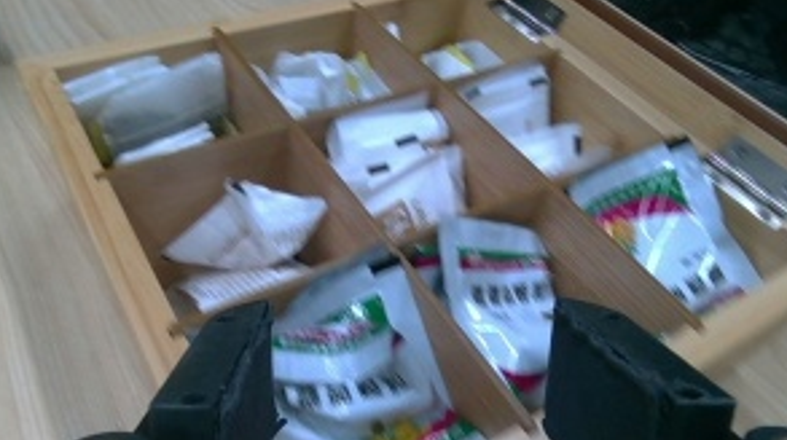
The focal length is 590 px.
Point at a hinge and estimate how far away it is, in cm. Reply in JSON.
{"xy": [753, 178], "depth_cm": 22.6}
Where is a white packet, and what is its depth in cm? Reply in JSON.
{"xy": [253, 229], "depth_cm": 21.3}
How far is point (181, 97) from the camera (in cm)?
24.4
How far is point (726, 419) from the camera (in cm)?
6.9
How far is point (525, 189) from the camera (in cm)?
20.7
